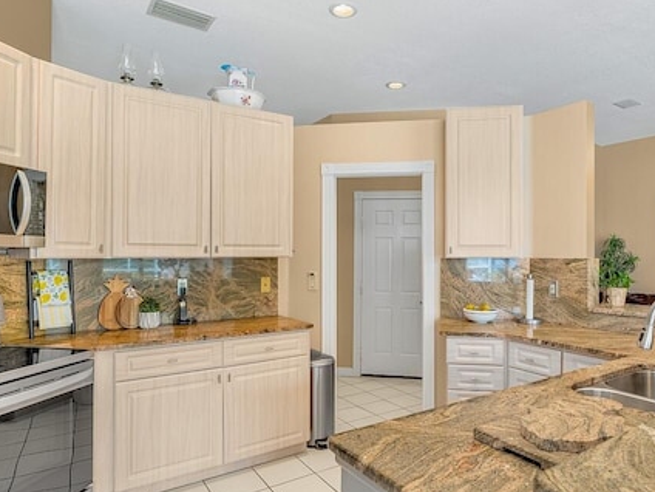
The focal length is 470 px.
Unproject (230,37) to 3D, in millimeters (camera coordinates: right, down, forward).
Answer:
(-638, -1410, 3270)

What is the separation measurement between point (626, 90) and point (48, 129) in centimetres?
434

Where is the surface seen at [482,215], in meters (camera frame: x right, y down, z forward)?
(1.24, -0.24, 3.59)

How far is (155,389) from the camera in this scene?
2729 mm

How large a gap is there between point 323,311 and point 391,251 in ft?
5.05

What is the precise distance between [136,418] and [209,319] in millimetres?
927

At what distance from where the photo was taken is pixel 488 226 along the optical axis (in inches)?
141

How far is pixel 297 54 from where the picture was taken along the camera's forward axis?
3491 mm

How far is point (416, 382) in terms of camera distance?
16.8 feet

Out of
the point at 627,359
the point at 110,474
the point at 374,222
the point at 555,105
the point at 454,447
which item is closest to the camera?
the point at 454,447

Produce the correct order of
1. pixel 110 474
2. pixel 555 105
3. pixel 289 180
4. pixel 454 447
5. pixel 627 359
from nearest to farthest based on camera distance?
pixel 454 447
pixel 627 359
pixel 110 474
pixel 289 180
pixel 555 105

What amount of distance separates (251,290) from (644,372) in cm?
265

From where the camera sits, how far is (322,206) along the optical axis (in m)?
4.09

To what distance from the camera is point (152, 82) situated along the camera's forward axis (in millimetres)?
3108

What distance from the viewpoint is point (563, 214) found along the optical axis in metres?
3.42

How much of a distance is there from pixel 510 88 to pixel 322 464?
11.1ft

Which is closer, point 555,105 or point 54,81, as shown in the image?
point 54,81

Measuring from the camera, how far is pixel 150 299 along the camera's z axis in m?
3.25

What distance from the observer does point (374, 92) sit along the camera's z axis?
164 inches

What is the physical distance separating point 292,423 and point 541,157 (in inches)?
108

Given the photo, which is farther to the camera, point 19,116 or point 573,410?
point 19,116

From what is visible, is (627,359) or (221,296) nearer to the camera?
(627,359)

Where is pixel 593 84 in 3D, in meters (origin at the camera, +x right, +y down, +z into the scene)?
(2.27, -1.37, 3.76)
